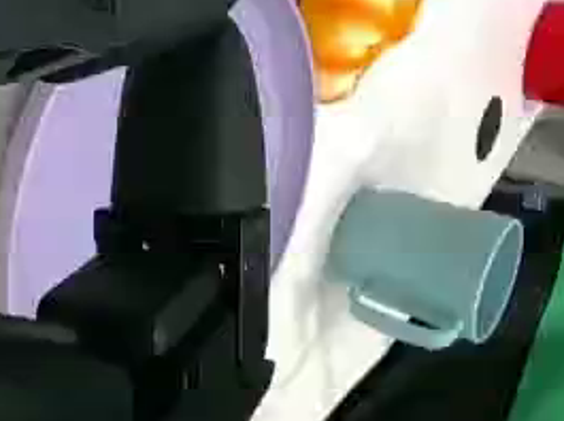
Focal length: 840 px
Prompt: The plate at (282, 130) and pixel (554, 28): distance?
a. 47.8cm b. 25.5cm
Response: a

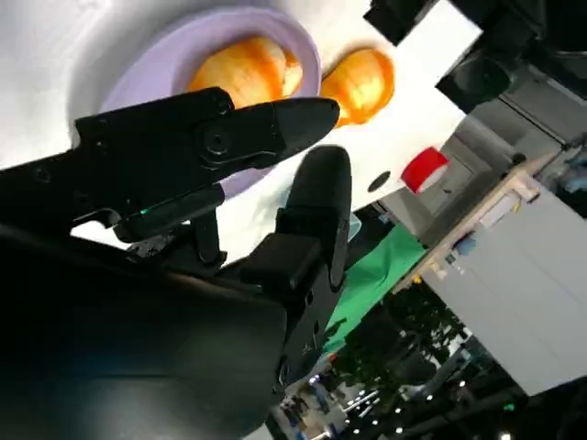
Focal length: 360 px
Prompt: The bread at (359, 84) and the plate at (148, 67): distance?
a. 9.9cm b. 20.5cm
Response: b

